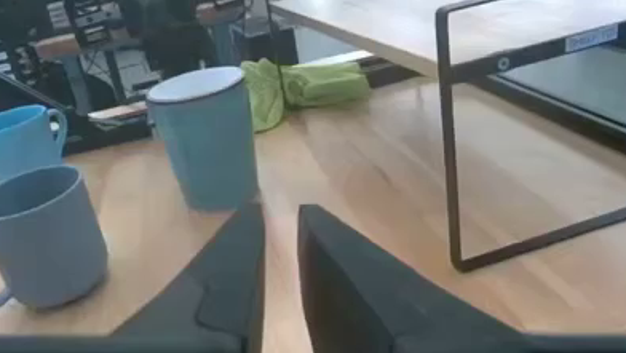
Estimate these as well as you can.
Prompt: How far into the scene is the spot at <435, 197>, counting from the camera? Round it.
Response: 46 cm

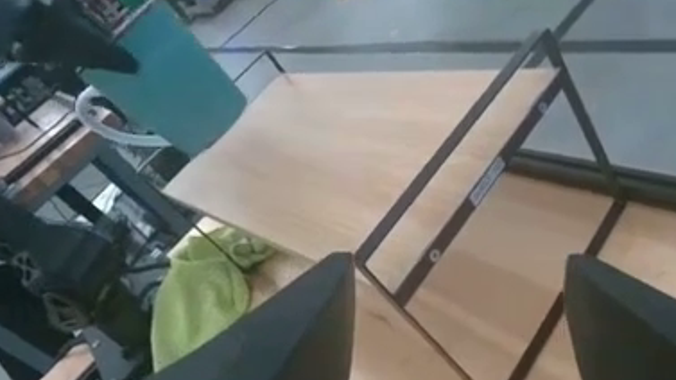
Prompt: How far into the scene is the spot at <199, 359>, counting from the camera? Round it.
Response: 7 cm

